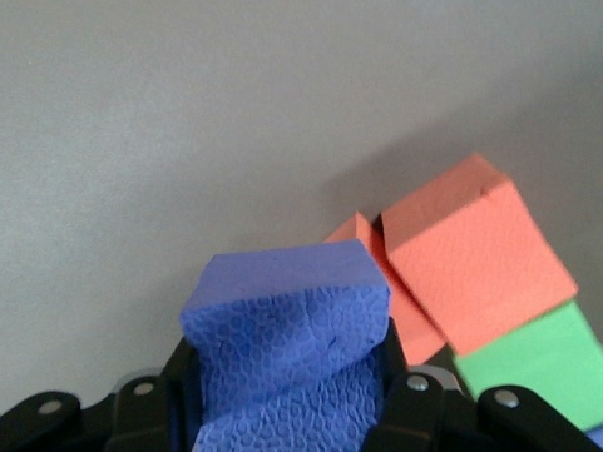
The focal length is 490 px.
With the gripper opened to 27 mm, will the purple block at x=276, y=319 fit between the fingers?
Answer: No
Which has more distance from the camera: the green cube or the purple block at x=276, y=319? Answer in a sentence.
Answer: The green cube, it's more distant.
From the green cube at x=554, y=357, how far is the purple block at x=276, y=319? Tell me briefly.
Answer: roughly 147 mm
